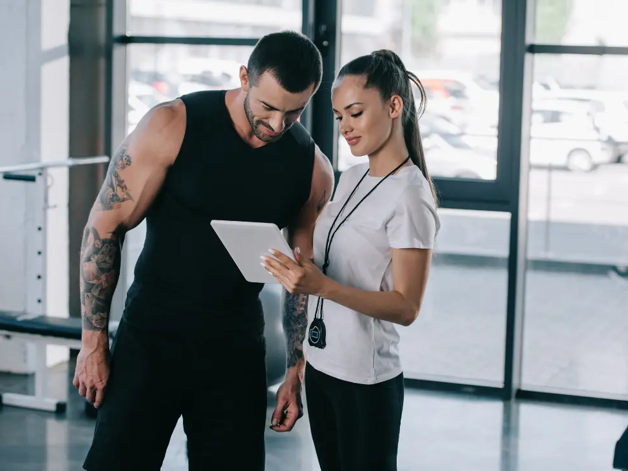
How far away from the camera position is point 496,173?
14.6 feet

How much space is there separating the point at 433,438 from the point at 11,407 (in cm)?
185

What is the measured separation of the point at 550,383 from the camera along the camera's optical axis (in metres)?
4.54

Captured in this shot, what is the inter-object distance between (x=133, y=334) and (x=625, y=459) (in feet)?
7.03

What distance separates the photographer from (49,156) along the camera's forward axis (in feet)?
15.0

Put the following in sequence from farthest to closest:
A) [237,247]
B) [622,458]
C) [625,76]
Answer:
[625,76] → [622,458] → [237,247]

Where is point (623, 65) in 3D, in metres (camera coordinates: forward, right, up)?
(4.24, 1.40, 0.77)

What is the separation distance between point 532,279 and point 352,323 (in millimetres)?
2786

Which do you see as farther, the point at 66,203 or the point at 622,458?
the point at 66,203

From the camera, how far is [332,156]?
15.5ft

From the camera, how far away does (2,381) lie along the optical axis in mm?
4514

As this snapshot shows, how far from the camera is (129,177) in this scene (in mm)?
2039

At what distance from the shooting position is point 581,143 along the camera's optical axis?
4376 mm

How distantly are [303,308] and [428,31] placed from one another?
2488mm

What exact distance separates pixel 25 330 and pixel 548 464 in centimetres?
216

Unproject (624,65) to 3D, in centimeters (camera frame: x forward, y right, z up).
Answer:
(424, 141, 77)

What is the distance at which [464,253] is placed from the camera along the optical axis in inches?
182

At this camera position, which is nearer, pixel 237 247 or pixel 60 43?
pixel 237 247

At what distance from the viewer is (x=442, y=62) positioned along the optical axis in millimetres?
4467

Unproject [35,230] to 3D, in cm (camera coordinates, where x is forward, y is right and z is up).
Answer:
(421, -126, 2)

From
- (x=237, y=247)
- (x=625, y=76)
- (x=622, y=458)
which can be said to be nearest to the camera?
(x=237, y=247)

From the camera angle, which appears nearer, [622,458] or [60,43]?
[622,458]

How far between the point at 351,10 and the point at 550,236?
1466 millimetres
